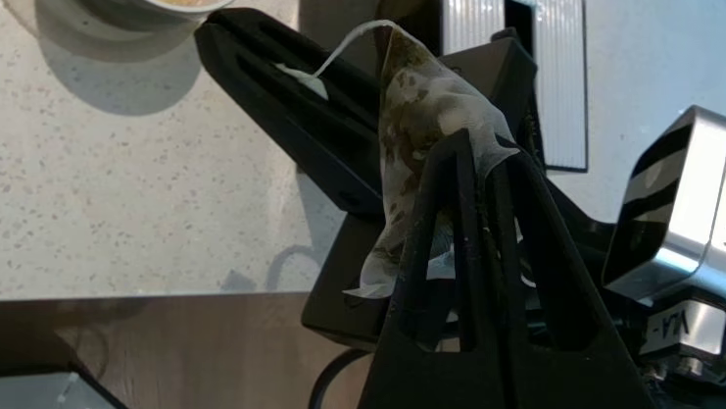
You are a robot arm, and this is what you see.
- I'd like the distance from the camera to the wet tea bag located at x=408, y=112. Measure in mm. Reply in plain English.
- Its depth is about 154 millimeters.
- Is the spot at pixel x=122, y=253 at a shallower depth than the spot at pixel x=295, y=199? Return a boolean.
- true
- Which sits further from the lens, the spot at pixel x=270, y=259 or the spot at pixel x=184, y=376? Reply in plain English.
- The spot at pixel x=184, y=376.
